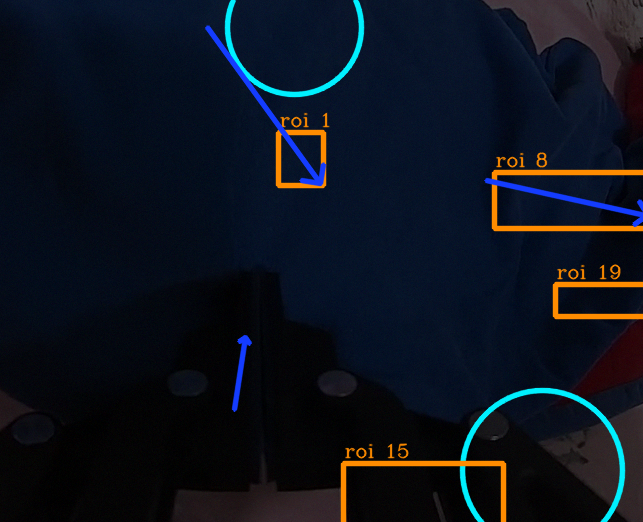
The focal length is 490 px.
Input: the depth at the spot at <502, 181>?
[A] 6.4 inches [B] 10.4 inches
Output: A
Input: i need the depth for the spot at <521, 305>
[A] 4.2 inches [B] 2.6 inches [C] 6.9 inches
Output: C
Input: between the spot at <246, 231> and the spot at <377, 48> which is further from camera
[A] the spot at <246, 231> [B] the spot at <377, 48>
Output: B
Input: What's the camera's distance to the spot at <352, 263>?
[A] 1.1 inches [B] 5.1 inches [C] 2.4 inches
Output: B
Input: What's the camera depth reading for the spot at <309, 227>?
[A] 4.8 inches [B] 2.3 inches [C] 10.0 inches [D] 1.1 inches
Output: A
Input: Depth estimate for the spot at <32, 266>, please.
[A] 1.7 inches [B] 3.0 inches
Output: B
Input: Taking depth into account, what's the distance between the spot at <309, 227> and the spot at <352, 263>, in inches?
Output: 0.6 inches.
